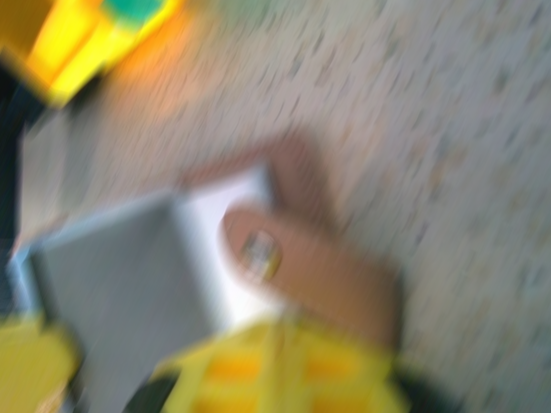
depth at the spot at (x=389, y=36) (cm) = 8.0
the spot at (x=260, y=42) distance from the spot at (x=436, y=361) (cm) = 10.7
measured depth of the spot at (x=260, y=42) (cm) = 11.5
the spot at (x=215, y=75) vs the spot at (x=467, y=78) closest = spot at (x=467, y=78)
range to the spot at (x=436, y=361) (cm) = 7.2
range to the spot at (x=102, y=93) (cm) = 23.8
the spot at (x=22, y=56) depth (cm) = 18.9
